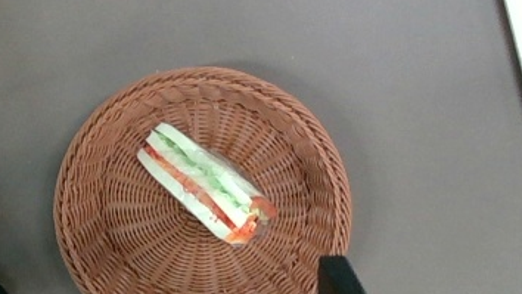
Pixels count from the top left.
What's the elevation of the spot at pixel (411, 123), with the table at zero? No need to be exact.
0 inches
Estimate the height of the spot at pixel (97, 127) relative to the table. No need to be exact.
2 inches
